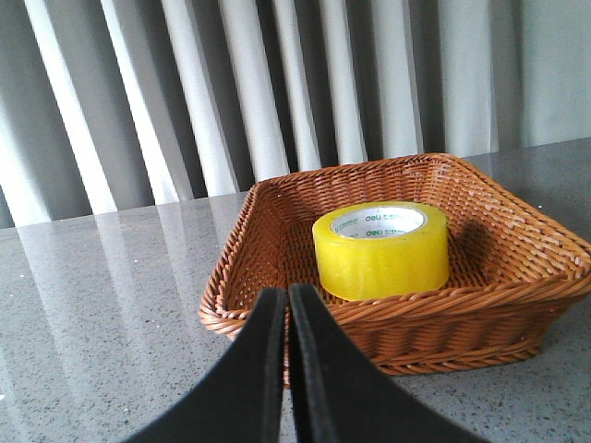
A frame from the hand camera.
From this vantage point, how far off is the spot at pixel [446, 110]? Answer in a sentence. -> The distance between the lens and the spot at pixel [446, 110] is 758 millimetres.
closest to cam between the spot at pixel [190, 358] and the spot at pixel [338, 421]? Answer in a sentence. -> From the camera's viewpoint, the closer of the spot at pixel [190, 358] and the spot at pixel [338, 421] is the spot at pixel [338, 421].
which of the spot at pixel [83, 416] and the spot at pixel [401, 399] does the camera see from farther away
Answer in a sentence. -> Of the spot at pixel [83, 416] and the spot at pixel [401, 399], the camera is farther from the spot at pixel [83, 416].
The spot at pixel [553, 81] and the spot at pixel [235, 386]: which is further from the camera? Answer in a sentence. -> Comparing the spot at pixel [553, 81] with the spot at pixel [235, 386], the object at greater depth is the spot at pixel [553, 81].
